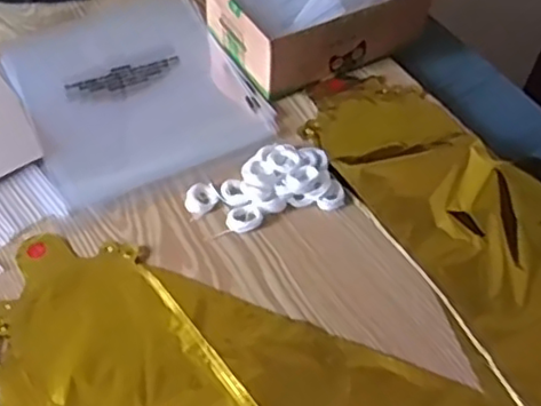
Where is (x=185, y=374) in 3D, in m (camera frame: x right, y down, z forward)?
(-0.062, 0.125, 0.500)

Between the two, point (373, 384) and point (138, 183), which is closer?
point (373, 384)

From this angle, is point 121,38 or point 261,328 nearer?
point 261,328

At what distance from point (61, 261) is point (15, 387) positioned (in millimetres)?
111

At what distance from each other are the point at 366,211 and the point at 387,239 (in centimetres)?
3.2

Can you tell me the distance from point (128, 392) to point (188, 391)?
1.69 inches

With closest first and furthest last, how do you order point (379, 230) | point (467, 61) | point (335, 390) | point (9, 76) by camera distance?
1. point (335, 390)
2. point (379, 230)
3. point (9, 76)
4. point (467, 61)

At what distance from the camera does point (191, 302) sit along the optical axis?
537 millimetres

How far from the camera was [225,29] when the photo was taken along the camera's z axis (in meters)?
0.692

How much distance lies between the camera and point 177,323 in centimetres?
52.3

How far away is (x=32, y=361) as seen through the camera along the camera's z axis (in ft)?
1.638

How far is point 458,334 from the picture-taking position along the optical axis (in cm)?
53.8

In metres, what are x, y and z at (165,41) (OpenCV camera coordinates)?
(-0.109, -0.165, 0.723)

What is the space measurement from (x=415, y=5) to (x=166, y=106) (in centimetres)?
25.8

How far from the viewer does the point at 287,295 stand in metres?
0.551

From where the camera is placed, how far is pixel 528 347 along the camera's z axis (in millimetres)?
533

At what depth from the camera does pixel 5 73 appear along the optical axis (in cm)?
67.7

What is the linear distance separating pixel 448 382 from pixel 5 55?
517mm

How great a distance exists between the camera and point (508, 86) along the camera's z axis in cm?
73.6

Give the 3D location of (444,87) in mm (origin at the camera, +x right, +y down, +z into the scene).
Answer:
(177, -118, 742)

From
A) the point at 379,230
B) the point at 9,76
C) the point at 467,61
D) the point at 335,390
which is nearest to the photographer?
the point at 335,390

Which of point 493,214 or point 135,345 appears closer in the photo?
point 135,345

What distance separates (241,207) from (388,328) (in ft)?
0.512
